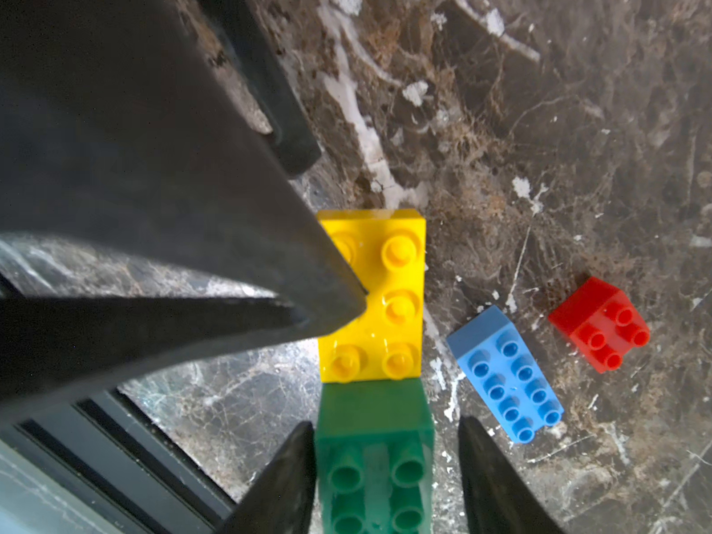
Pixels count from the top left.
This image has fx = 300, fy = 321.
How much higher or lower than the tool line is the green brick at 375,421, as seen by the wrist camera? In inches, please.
0.6 up
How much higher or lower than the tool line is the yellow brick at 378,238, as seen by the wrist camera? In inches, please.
2.3 up
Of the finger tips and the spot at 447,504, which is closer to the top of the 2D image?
the finger tips
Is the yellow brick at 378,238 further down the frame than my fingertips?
no
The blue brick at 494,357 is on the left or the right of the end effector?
right
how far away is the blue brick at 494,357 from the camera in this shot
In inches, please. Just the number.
5.7
